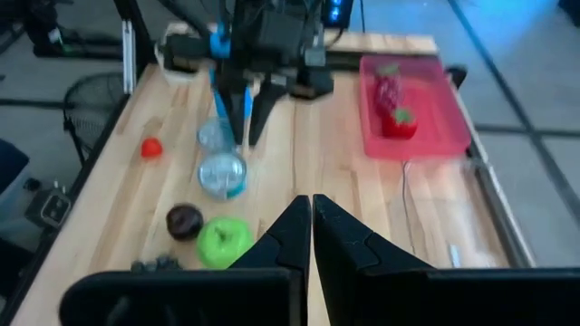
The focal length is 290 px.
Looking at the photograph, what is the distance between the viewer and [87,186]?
0.522 m

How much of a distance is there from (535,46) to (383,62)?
8.385 ft

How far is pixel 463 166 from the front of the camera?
577 millimetres

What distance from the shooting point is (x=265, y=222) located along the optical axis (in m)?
0.494

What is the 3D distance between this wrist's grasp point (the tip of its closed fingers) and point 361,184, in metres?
0.454

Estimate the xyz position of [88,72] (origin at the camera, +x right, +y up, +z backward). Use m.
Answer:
(-1.377, 0.603, -2.008)

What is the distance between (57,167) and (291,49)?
1.753 m

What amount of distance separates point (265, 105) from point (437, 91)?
516mm

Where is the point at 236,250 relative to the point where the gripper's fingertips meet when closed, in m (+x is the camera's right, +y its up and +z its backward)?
(-0.081, -0.103, -0.290)

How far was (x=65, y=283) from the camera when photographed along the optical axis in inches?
16.70

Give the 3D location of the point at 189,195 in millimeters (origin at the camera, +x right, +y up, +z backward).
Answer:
(-174, -61, -519)

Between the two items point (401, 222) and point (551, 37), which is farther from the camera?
point (551, 37)

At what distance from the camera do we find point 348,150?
59.2 cm

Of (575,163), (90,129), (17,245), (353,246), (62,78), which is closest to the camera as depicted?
(353,246)

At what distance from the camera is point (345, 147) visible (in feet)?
1.958

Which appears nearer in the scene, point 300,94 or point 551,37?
point 300,94

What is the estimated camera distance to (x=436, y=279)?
0.036 metres

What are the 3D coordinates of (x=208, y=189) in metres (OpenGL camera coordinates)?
(-0.134, -0.049, -0.495)

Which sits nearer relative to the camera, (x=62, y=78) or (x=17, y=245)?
(x=17, y=245)

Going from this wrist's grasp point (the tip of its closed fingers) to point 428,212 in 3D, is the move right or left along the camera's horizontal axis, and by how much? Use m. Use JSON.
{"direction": "right", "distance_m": 0.235}

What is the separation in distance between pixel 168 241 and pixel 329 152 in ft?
1.087

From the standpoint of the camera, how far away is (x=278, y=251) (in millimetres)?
66

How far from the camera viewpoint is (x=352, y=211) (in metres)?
0.511

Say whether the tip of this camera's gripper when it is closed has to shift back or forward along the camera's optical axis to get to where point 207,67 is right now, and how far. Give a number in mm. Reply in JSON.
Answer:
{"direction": "forward", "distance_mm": 201}

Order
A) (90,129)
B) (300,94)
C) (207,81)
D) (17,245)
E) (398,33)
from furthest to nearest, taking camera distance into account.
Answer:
(398,33), (90,129), (207,81), (17,245), (300,94)

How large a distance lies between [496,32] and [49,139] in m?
3.388

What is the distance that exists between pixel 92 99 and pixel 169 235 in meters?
0.961
